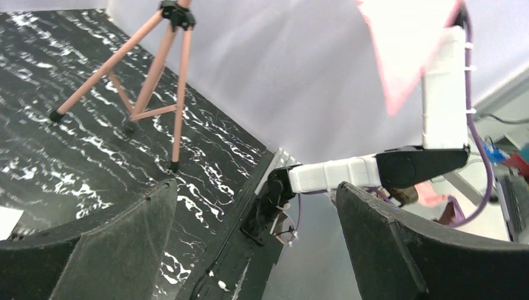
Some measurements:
From the camera's view, to which side is the pink page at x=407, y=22 displaced from the gripper, left or right?
Answer:
Right.
Moving sideways, through which edge could the pink page leave the frame only after the longer trip: right or left?
Answer:
Left.
